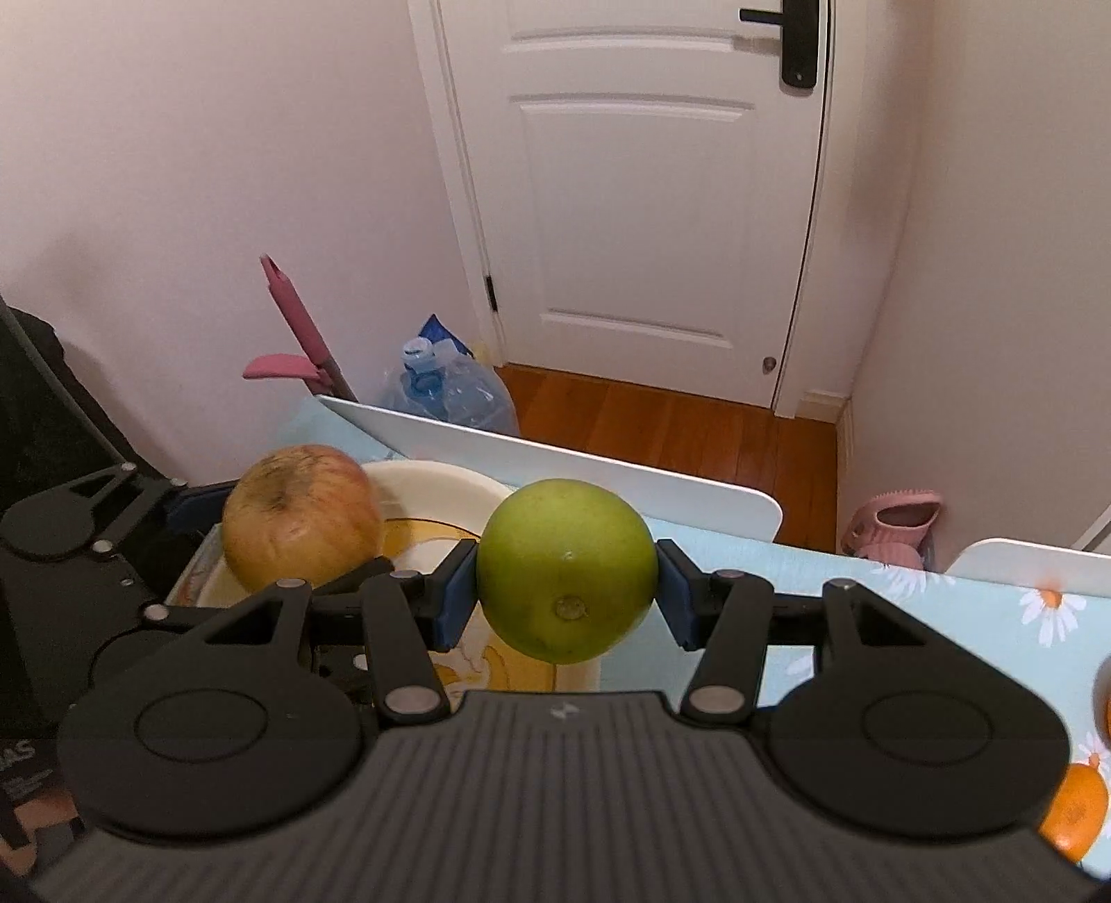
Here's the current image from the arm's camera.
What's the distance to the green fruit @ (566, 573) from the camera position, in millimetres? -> Maybe 114 mm.
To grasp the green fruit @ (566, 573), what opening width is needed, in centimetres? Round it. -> My estimate is 5 cm.
